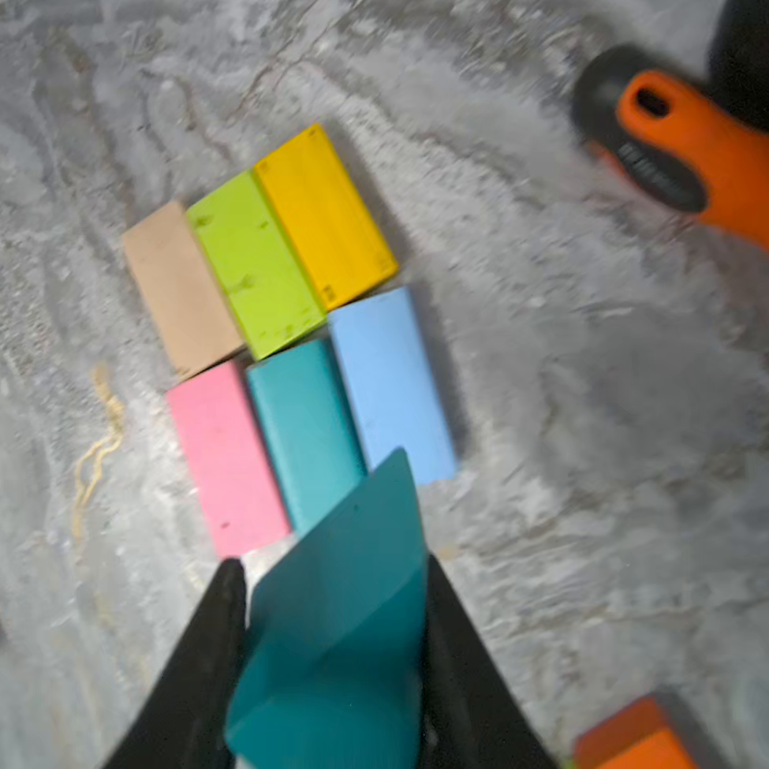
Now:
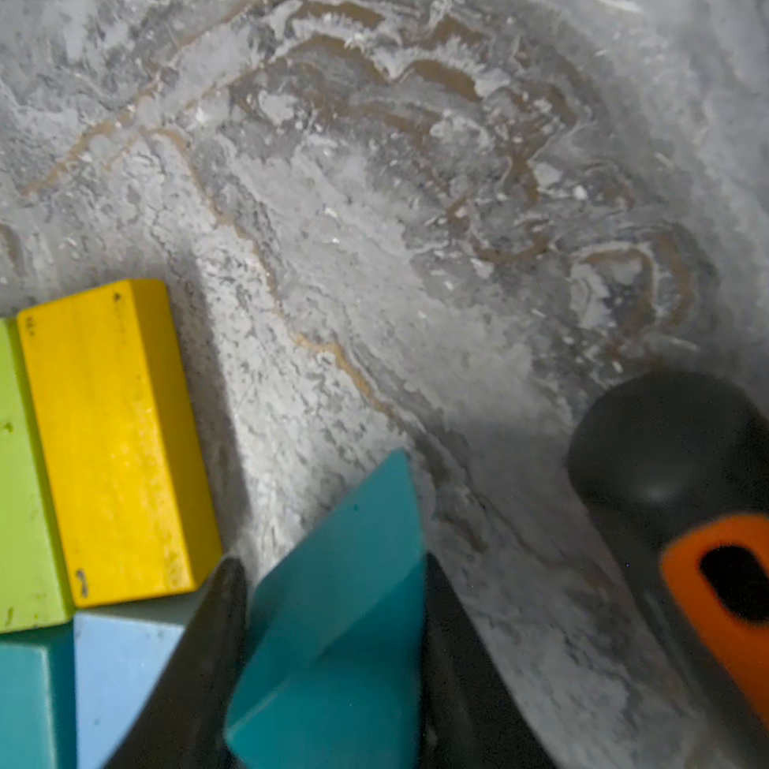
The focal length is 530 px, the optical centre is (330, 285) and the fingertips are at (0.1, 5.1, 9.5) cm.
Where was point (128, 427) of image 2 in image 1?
[336, 196]
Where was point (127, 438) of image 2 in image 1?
[337, 203]
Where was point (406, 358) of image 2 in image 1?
[472, 126]
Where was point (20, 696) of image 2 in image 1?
[306, 376]
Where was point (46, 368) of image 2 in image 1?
[279, 184]
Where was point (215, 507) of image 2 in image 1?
[390, 243]
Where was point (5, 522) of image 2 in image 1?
[274, 279]
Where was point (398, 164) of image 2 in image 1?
[440, 32]
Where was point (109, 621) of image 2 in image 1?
[351, 306]
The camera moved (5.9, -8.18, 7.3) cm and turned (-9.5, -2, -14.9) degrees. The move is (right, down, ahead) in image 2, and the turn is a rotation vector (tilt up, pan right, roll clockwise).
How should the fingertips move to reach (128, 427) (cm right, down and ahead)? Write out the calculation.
Same point in image 1: (336, 196)
Lens distortion: small
Without the rotation = (336, 196) rotated by (9.5, 2, 14.9) degrees = (390, 110)
Disparity in y = 110 - 427 = -317 px
Pixels from centre = 110 - 285 = -175 px
Depth = (focal length * move down - pixels from centre * move ahead) / disparity = (530 * (-8.18) - (-175) * 7.3) / (-317) = (-4335.4 - (-1277.5)) / (-317) = -3057.9 / (-317) = 9.6 cm
Right of the camera ~ -3.7 cm
Down from the camera ~ 2.4 cm
From the fingertips = (right, down, depth) - fingertips = (-3.7, 2.4, 9.6) - (0.1, 5.1, 9.5) = (-3.8, -2.7, 0.1) cm
If I closed now, would that point be between the fingertips? no
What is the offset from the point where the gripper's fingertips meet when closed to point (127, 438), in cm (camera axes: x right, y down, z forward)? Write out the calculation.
Same point in image 1: (337, 203)
Lens distortion: small
Without the rotation = (337, 203) rotated by (9.5, 2, 14.9) degrees = (389, 118)
Disparity in y = 118 - 438 = -320 px
Pixels from centre = 118 - 285 = -167 px
Depth = (focal length * move down - pixels from centre * move ahead) / disparity = (530 * (-8.18) - (-167) * 7.3) / (-320) = (-4335.4 - (-1219.1)) / (-320) = -3116.3 / (-320) = 9.7 cm
Right of the camera ~ -3.7 cm
Down from the camera ~ 2.6 cm
From the fingertips = (right, down, depth) - fingertips = (-3.7, 2.6, 9.7) - (0.1, 5.1, 9.5) = (-3.8, -2.5, 0.2) cm
If I closed now, would that point be between the fingertips? no
